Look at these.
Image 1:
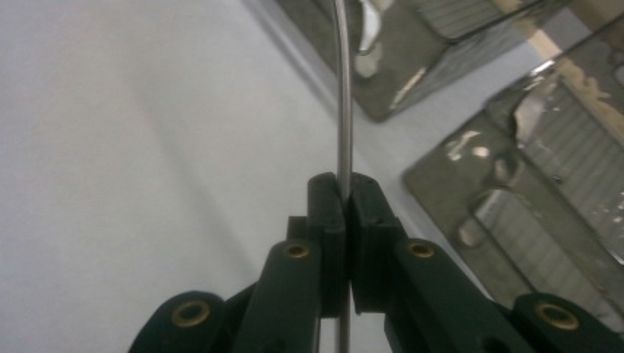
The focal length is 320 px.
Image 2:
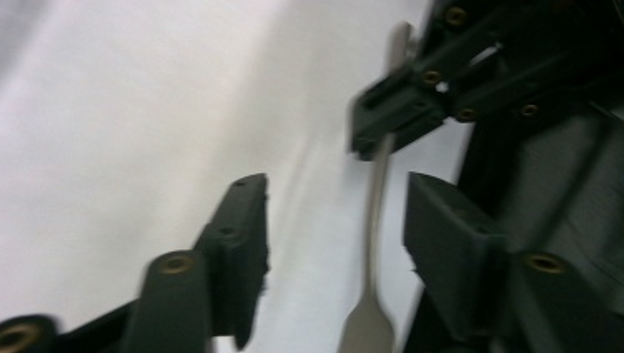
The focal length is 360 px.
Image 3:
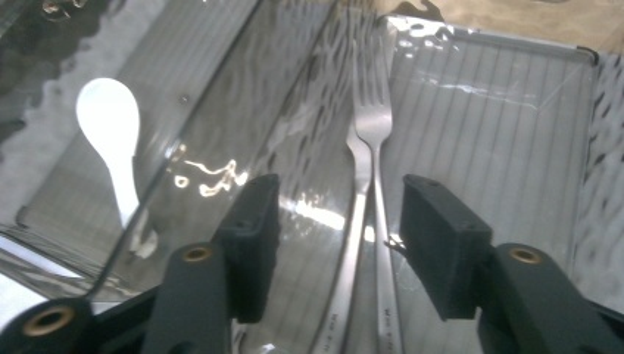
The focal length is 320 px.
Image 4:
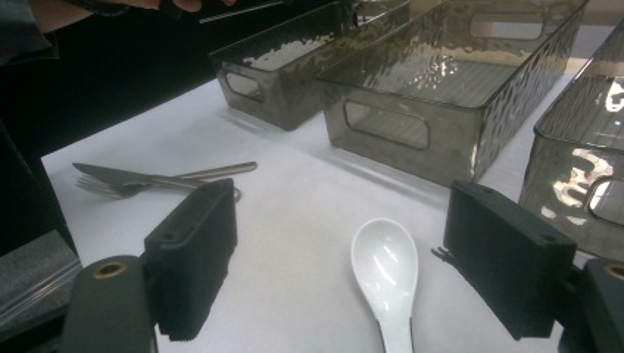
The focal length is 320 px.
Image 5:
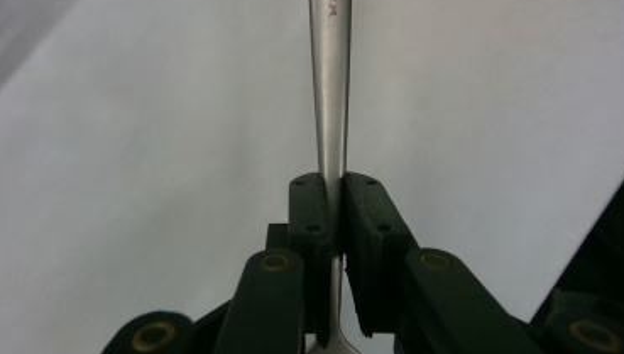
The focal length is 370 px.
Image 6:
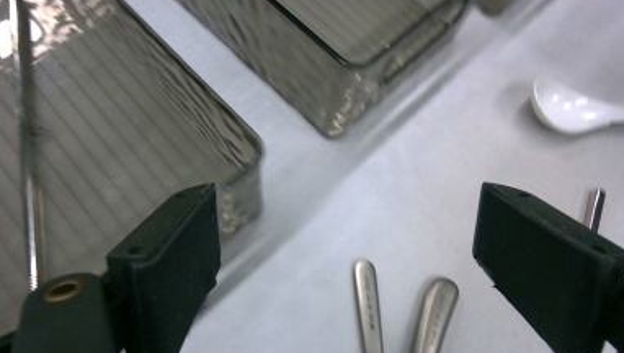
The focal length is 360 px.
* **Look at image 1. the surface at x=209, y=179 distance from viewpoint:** 172 millimetres.
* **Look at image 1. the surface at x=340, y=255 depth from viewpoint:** 74 millimetres.
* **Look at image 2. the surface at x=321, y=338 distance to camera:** 175 millimetres.
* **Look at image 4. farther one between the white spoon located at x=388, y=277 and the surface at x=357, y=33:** The surface at x=357, y=33.
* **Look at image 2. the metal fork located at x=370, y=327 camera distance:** 175 millimetres.
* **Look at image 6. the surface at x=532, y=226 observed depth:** 76 millimetres.
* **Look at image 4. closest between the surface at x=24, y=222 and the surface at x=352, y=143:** The surface at x=352, y=143.
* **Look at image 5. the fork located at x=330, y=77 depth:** 89 millimetres.
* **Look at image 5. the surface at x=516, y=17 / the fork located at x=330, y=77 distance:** 116 millimetres.
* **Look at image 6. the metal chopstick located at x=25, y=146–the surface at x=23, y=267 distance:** 73 millimetres.
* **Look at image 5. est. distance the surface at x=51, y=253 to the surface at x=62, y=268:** 7 millimetres.
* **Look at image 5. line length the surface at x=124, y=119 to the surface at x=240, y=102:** 43 millimetres.
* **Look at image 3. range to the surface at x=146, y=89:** 252 millimetres.
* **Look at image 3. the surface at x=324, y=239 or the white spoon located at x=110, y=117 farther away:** The white spoon located at x=110, y=117.
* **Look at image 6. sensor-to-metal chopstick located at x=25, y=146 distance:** 216 millimetres.
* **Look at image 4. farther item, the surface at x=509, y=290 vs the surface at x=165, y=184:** The surface at x=165, y=184.
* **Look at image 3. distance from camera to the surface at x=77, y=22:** 225 millimetres.
